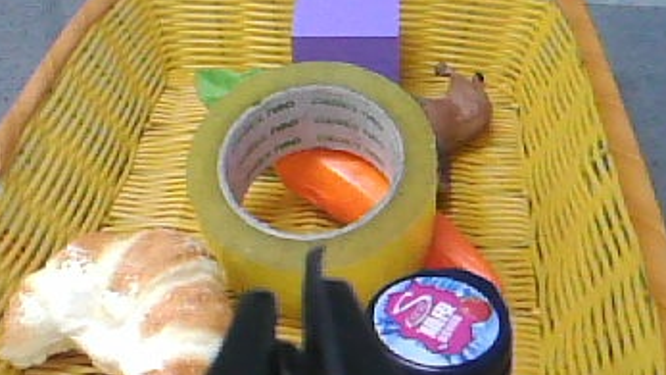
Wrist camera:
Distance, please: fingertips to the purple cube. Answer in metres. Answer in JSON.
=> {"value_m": 0.414}
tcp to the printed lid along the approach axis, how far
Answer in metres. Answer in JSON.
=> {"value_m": 0.156}
